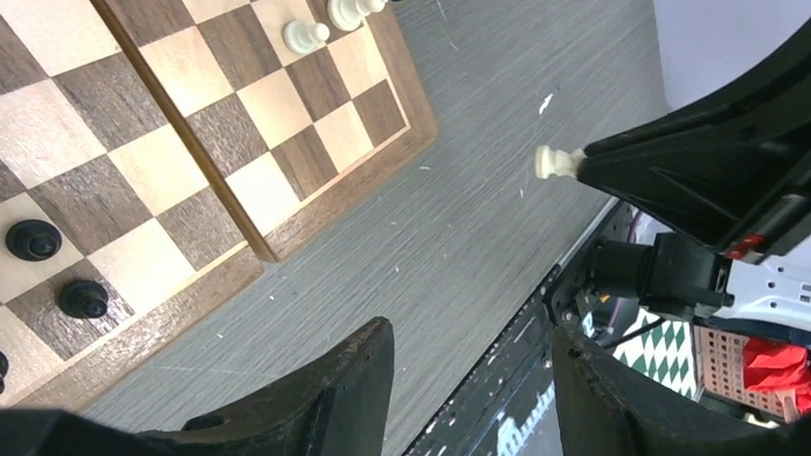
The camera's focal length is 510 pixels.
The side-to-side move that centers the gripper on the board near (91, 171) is 15 centimetres left.
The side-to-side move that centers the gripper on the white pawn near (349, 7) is 7 centimetres left.
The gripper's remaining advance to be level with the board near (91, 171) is 8 centimetres.
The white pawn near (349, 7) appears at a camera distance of 27 centimetres.
